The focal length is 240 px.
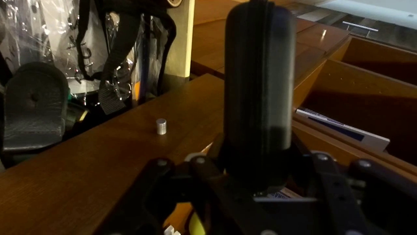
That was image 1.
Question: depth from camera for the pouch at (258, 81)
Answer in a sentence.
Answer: Its depth is about 13.2 cm.

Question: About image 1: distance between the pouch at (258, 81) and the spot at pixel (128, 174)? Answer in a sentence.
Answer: That's roughly 16.8 cm.

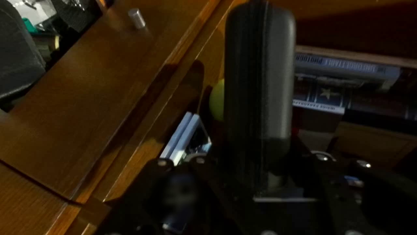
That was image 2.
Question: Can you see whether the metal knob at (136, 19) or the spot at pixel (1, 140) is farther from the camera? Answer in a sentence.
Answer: I'd go with the metal knob at (136, 19).

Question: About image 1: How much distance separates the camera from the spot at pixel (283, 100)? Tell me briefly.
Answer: 13.7 cm from the camera.

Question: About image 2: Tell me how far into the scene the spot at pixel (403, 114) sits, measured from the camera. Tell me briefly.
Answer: Roughly 33.4 cm.

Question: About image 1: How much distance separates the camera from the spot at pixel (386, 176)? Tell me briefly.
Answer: About 10.9 cm from the camera.

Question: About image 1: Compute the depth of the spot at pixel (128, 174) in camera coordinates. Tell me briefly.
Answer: Maybe 23.7 cm.

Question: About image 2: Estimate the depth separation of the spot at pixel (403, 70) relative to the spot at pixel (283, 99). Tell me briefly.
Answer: Just about 20.6 cm.

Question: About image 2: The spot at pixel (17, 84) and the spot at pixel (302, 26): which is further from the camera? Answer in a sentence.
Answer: The spot at pixel (302, 26) lies farther out.

